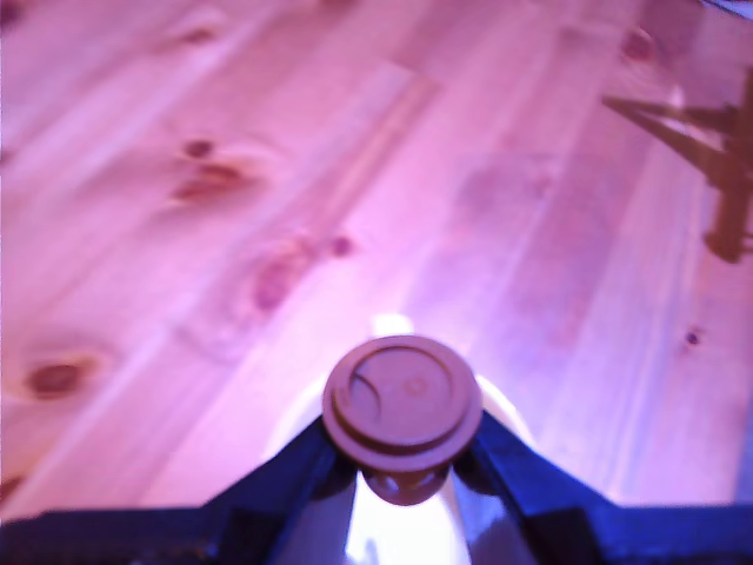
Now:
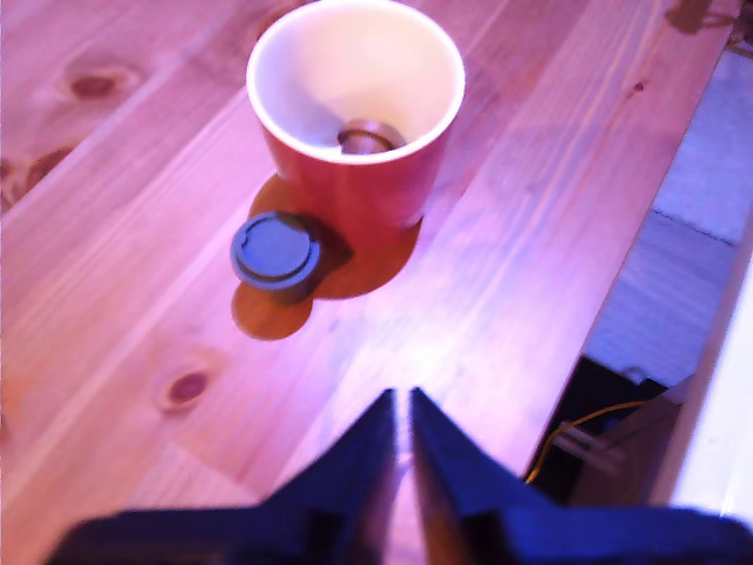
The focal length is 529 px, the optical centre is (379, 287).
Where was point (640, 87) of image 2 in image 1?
[694, 339]
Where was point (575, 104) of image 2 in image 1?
[626, 366]
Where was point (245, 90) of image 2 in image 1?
[242, 370]
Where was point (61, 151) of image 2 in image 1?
[12, 480]
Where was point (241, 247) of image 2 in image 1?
moved
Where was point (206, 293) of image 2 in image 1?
out of view
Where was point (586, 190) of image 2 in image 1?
[659, 490]
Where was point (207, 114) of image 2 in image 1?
[196, 410]
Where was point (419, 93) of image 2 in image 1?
hidden
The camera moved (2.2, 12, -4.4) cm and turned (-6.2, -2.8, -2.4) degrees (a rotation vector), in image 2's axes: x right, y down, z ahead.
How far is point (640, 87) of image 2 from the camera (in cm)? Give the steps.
Same point in image 1: (694, 339)
Lens distortion: small
Without the rotation = (694, 339) rotated by (6.2, 2.8, 2.4) degrees = (727, 296)
Shift in y = 296 - 87 = 209 px
Pixels from centre = 296 - 287 = 9 px
Depth = (focal length × move down - pixels from centre × move ahead) / shift = (529 × 12 - 9 × (-4.4)) / 209 = (6348 - (-39.6)) / 209 = 6387.6 / 209 = 30.6 cm
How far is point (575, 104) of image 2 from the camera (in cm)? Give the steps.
Same point in image 1: (626, 366)
Lens distortion: small
Without the rotation = (626, 366) rotated by (6.2, 2.8, 2.4) degrees = (653, 320)
Shift in y = 320 - 104 = 216 px
Pixels from centre = 320 - 287 = 33 px
Depth = (focal length × move down - pixels from centre × move ahead) / shift = (529 × 12 - 33 × (-4.4)) / 216 = (6348 - (-145.2)) / 216 = 6493.2 / 216 = 30.1 cm
